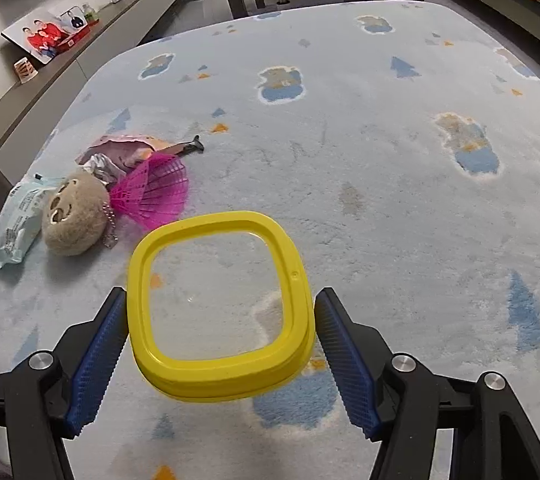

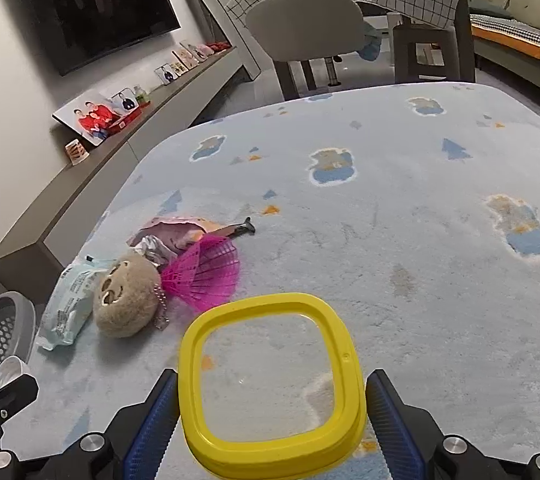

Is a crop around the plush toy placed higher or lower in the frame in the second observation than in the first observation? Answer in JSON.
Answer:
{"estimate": "lower"}
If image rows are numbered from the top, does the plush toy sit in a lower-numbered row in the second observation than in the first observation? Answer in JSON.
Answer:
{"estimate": "no"}
